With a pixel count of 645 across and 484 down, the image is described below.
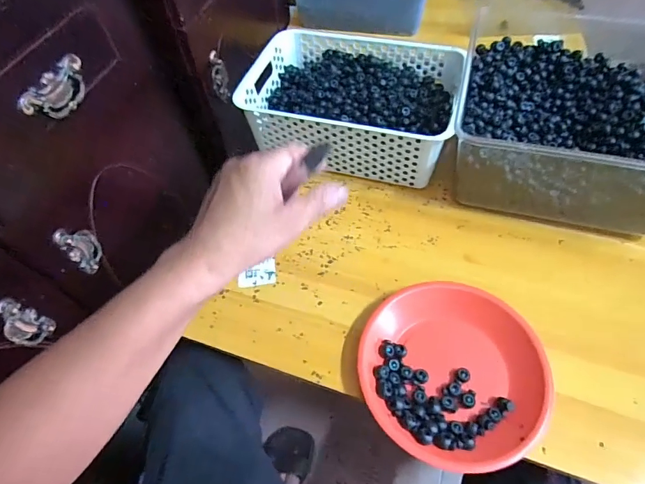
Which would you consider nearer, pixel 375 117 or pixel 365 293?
pixel 365 293

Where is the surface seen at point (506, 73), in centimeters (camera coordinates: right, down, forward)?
(27.1, -24.8, 59.0)

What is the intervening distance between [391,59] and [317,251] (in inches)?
13.33

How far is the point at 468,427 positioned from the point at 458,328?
10.3 centimetres

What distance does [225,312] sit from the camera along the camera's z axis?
50.8cm

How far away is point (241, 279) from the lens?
528 mm

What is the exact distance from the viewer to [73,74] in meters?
0.449

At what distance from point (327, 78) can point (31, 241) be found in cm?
46.5

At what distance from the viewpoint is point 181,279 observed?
28.6 cm

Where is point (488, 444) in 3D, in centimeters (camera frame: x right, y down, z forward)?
(16.1, 19.6, 38.9)

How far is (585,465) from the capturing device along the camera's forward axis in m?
0.395

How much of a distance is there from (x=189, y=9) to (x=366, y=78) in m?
0.275

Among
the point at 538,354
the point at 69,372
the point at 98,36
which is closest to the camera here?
the point at 69,372

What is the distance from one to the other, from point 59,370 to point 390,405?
0.298m

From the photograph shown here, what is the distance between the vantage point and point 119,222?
585 mm

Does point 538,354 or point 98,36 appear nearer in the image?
point 538,354

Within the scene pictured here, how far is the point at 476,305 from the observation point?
0.456 meters

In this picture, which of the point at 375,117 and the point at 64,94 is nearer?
the point at 64,94

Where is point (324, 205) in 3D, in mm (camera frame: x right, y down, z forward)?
(1, -29, 320)

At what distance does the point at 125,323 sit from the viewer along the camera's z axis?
0.915 ft

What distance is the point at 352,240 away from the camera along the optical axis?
1.820 feet

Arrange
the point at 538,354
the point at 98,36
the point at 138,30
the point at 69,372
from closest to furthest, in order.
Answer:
the point at 69,372 → the point at 538,354 → the point at 98,36 → the point at 138,30

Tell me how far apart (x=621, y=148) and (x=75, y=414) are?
0.663 meters
